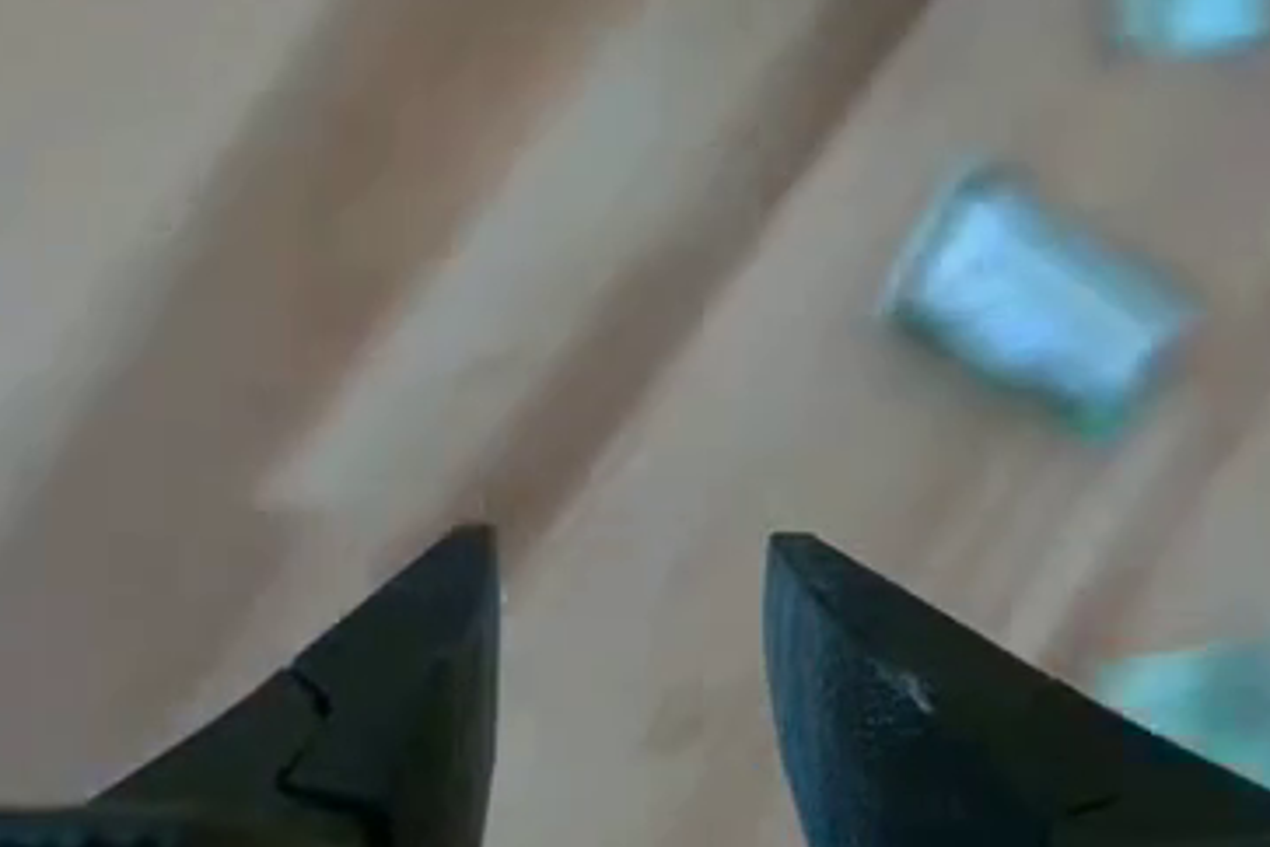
> What is the longest measurement of the green packet at (1051, 313) in mm? Leave out the unit.
56
> distance camera the green packet at (1051, 313)
(Unit: mm) Leave out the unit.
213
